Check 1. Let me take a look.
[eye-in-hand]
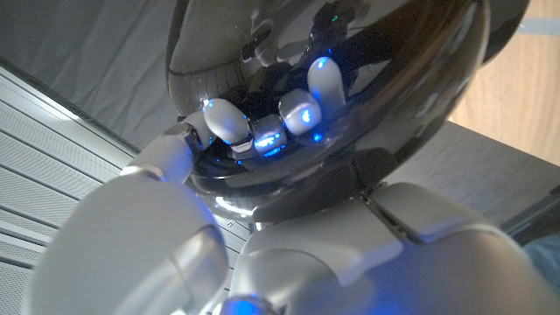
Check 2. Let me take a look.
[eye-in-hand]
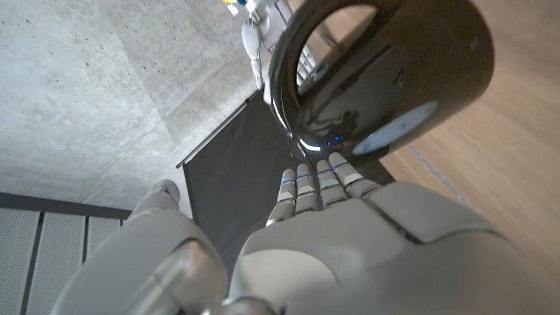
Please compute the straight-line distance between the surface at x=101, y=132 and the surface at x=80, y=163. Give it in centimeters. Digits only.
22.8
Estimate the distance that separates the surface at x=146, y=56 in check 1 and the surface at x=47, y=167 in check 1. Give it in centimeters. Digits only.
60.7
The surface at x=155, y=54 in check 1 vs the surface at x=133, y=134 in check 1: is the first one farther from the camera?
nope
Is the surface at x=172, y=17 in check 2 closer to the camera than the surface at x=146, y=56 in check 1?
nope
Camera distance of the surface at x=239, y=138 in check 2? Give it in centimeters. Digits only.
107.2
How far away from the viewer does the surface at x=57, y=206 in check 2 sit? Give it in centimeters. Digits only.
111.9
